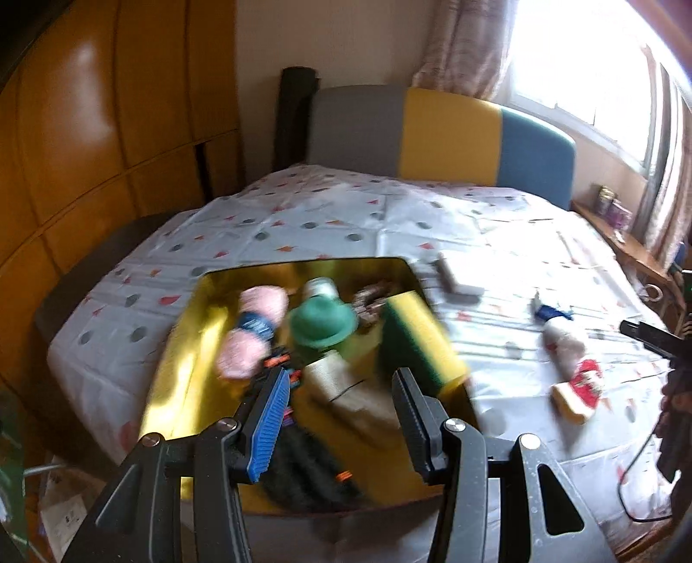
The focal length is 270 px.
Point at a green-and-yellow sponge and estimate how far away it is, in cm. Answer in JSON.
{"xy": [414, 341], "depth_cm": 21.2}
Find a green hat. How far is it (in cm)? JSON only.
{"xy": [323, 321], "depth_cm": 27.5}
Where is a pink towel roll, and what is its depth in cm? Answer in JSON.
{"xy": [243, 351], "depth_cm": 24.7}
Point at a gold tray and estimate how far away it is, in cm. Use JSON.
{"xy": [188, 397], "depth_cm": 24.1}
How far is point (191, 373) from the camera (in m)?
0.264
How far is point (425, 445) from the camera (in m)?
0.069
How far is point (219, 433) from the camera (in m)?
0.070
